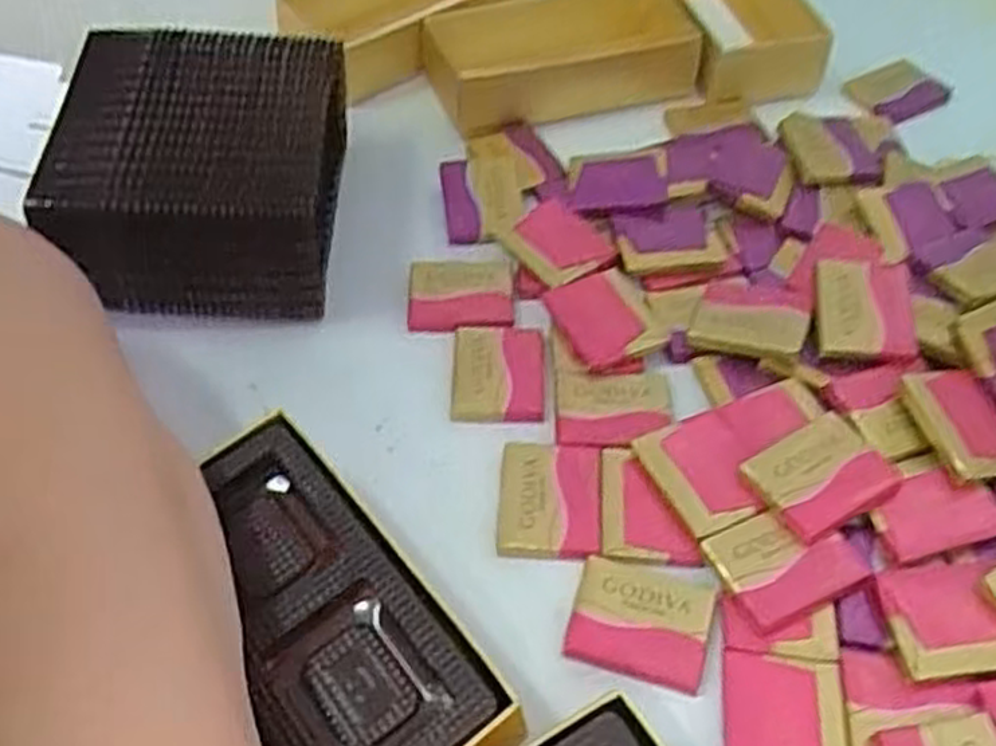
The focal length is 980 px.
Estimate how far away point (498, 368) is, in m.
0.338
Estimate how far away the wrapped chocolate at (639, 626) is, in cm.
28.0
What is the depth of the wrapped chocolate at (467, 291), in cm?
36.1
